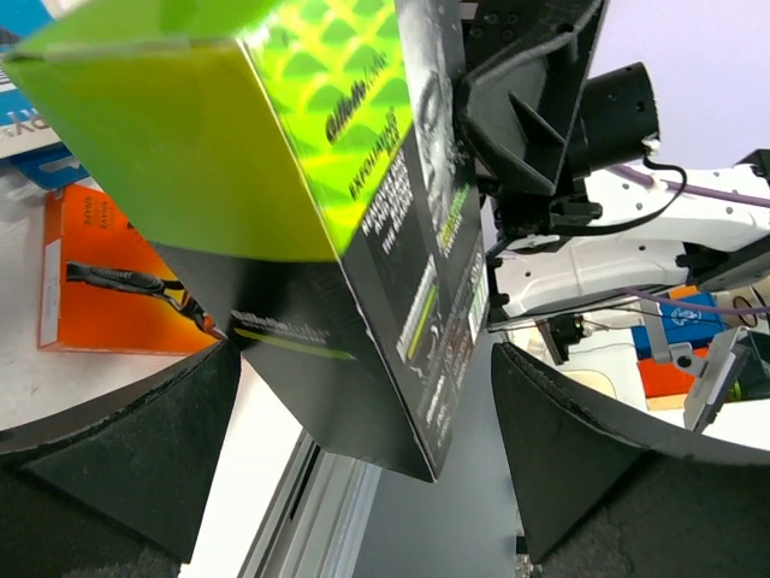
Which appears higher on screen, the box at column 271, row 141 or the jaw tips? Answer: The box at column 271, row 141 is higher in the picture.
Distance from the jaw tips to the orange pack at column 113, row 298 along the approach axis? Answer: Approx. 94 millimeters.
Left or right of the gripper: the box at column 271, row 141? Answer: That's left.
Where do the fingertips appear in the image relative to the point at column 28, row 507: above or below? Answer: In the image, the fingertips are above the point at column 28, row 507.
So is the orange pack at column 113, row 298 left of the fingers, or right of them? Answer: Looks like left.
